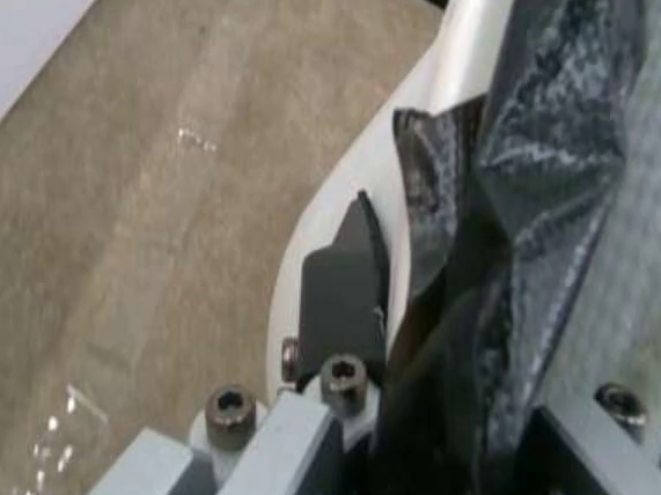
Now find how far the spot at (242, 428) is from the spot at (203, 384). Answer in centimeters.
47.2cm
is the spot at (203, 384) more distant from the lens than the spot at (373, 297)
Yes
please estimate depth for the spot at (43, 109)
Answer in centimeters.
62.4cm
